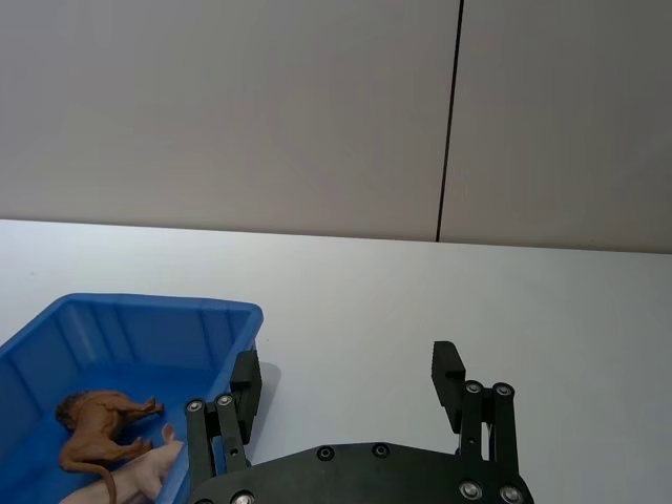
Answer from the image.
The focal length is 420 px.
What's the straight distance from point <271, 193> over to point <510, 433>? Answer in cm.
That's roughly 47.6cm.
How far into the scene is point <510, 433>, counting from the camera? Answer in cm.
About 13.6cm.
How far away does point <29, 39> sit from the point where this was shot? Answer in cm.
50.3cm, roughly.
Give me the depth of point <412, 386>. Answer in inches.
That's 13.6in.
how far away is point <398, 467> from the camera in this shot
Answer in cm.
Maybe 10.6cm.
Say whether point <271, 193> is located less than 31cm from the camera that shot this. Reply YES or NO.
NO
